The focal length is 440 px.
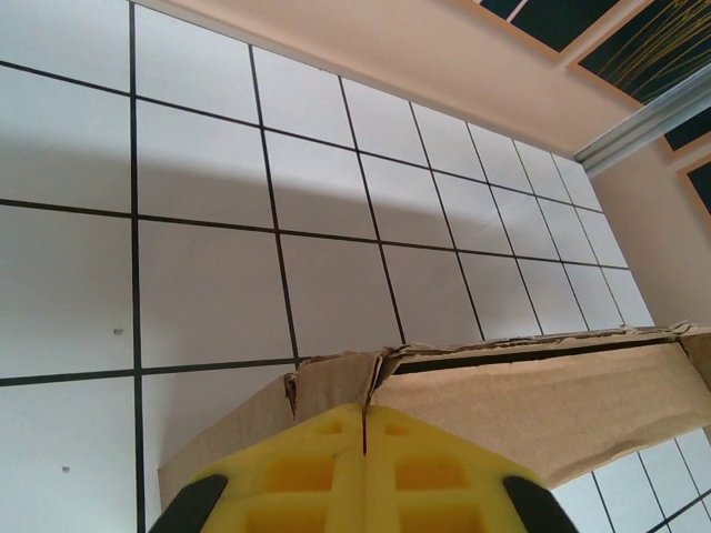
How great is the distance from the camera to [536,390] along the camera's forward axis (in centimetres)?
17.6

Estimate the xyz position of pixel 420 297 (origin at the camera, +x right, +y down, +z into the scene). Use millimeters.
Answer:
(60, 25, 393)

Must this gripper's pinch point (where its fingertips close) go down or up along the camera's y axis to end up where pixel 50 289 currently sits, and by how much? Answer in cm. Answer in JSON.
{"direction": "up", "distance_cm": 2.3}

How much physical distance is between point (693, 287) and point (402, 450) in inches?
30.65

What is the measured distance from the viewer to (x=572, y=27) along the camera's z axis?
52.1cm

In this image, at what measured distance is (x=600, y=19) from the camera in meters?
0.519

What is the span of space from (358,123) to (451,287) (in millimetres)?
189

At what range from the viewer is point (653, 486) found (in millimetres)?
471

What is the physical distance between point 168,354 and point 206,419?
44 mm

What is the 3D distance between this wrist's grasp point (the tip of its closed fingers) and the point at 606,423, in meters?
0.154

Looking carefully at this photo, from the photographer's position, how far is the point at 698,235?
66.4 cm

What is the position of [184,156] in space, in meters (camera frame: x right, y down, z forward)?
(-0.123, -0.082, 0.319)

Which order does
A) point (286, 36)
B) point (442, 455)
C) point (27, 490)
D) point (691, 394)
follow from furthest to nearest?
point (286, 36) → point (691, 394) → point (27, 490) → point (442, 455)

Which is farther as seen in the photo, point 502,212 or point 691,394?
point 502,212

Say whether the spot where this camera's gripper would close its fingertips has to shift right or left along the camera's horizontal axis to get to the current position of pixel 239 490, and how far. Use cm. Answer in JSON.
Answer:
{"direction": "left", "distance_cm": 1.7}

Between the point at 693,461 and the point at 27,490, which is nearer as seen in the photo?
the point at 27,490

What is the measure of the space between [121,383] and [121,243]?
85mm

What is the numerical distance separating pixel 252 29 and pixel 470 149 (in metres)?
0.291

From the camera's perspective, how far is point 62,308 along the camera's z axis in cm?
23.6

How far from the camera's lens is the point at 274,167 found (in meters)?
0.362

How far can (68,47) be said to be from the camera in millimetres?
303

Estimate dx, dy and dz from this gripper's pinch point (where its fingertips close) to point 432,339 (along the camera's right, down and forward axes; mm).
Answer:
(67, 26, 286)

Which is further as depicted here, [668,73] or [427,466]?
[668,73]

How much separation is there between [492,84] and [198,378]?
523 millimetres

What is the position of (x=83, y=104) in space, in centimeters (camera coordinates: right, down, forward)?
(-18.0, -11.0, 29.1)

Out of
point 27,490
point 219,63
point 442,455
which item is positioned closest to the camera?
point 442,455

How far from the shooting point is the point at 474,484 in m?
0.063
